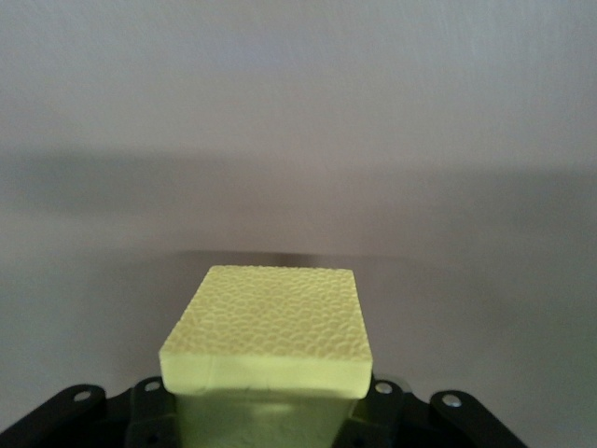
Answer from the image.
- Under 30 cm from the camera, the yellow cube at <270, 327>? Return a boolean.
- true
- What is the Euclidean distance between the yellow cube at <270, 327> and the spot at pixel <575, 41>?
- 17.5 cm
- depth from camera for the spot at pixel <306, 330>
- 11.4 cm
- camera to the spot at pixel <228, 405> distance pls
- 10.9 cm
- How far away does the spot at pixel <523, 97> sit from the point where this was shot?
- 16.4 cm
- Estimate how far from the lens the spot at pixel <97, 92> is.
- 16.3 cm
